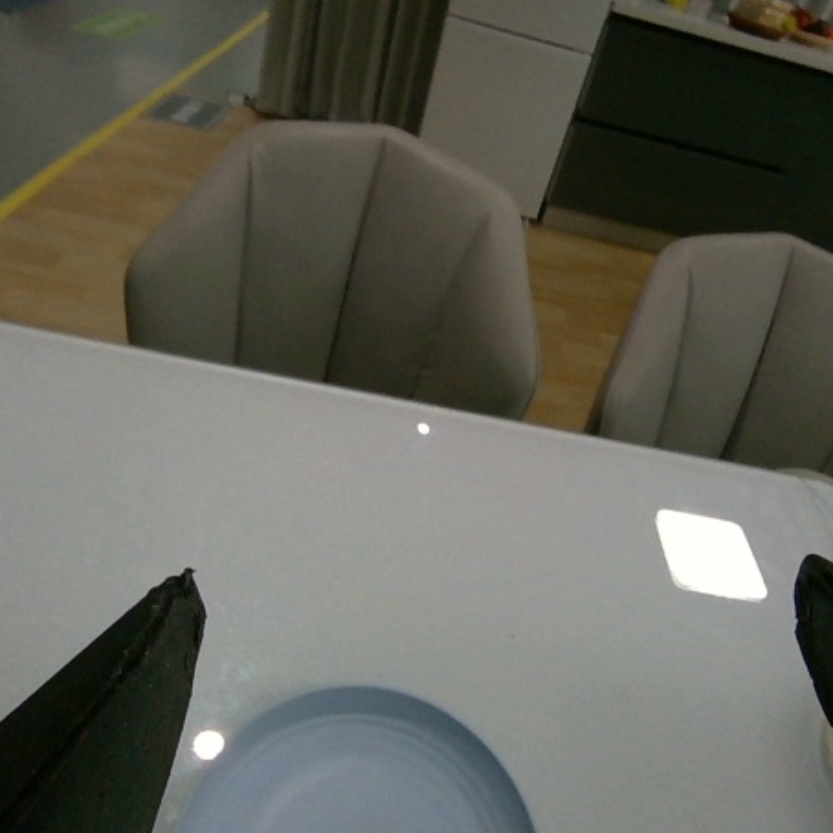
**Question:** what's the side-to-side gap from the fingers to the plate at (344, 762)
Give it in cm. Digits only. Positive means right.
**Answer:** -4.9

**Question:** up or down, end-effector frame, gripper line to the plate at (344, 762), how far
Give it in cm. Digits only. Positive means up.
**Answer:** -32.9

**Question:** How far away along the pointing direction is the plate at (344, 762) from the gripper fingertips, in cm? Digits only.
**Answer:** 19.4

